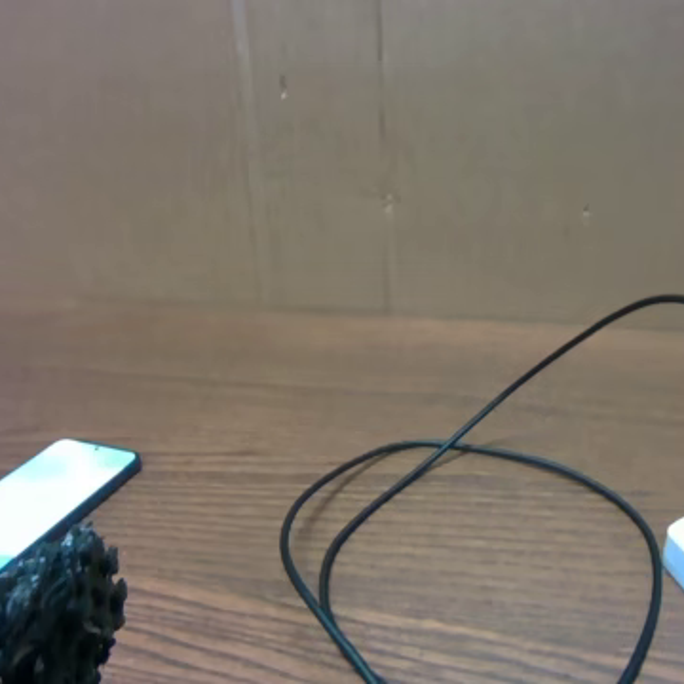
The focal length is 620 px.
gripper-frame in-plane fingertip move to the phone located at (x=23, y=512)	247 millimetres to the left / 180 millimetres down
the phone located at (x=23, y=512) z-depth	373 millimetres
